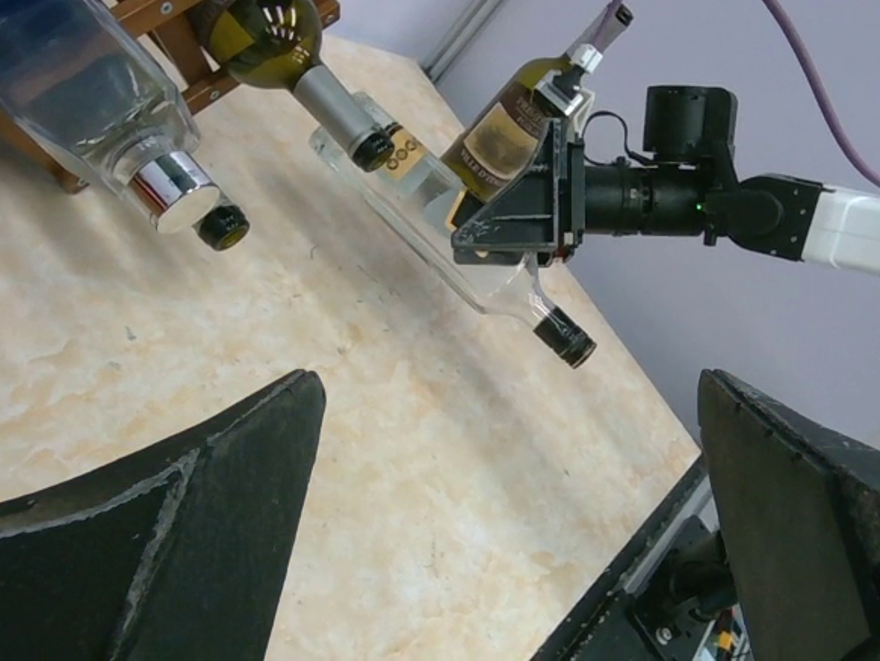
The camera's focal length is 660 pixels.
### My fingers vs the wine bottle seen at <257, 24>: how far apart, left to right?
left by 156 mm

### How far to the left or right of where the gripper is pointing is the wine rack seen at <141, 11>?
left by 197 mm

### Would the wine rack remain out ahead of the end effector after it moves 100 mm forward?
yes

### If the gripper were to line up with the black cap seen at <564, 336>, would it shift left or right?
right

### The black cap seen at <564, 336> — how far ahead of the fingertips along the approach axis?
232 mm

